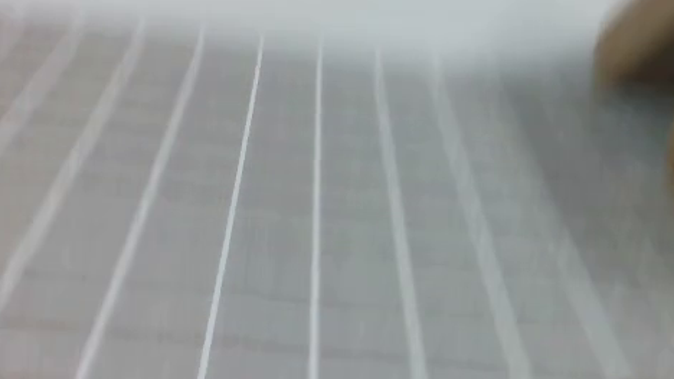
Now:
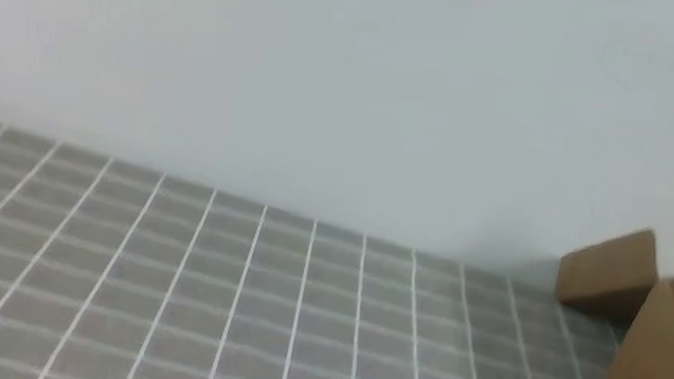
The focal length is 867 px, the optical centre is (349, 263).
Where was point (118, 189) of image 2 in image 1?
[97, 54]
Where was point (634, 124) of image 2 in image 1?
out of view
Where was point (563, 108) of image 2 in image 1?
out of view
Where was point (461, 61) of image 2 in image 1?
out of view
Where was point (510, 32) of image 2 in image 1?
out of view
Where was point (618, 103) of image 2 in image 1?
out of view
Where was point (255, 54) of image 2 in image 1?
out of view
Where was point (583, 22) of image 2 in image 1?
out of view
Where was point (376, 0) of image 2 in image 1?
out of view
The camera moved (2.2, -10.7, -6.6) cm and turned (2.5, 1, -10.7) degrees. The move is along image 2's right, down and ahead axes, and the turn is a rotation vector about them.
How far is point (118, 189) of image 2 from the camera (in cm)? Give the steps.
Match in image 1: (97, 54)
Lens distortion: small
Corrected for the turn = (97, 54) rotated by (-2.5, -1, 10.7) degrees = (123, 48)
Shift in y = 48 - 189 = -141 px
Pixels from centre = 48 - 263 = -215 px
Depth = (focal length * move down - pixels from centre * move ahead) / shift = (867 * (-10.7) - (-215) * (-6.6)) / (-141) = (-9276.9 - 1419) / (-141) = -10695.9 / (-141) = 75.9 cm
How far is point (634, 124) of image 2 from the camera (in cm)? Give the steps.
Match in image 1: out of view, so can't triangulate
Estimated depth ≈ 73.6 cm
